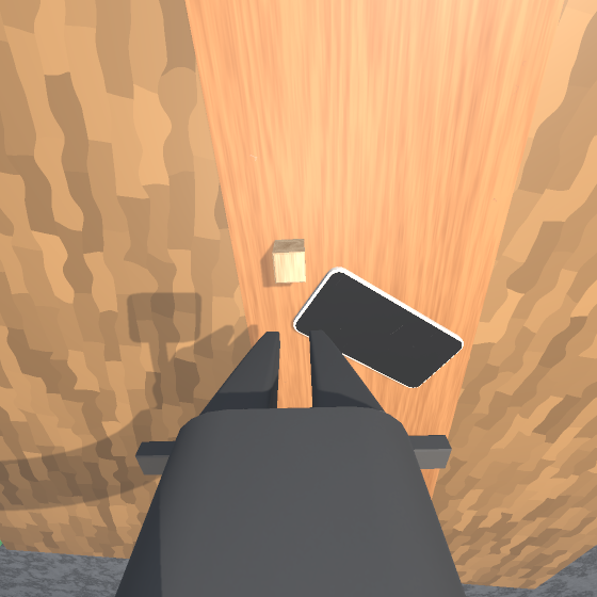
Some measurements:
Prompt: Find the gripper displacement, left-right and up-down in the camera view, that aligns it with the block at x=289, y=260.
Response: 0.5cm left; 0.8cm up

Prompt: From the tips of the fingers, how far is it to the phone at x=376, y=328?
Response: 15.3cm

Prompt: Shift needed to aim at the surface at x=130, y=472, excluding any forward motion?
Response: 23.4cm left; 32.9cm down

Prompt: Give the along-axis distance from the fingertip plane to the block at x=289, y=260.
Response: 8.6cm

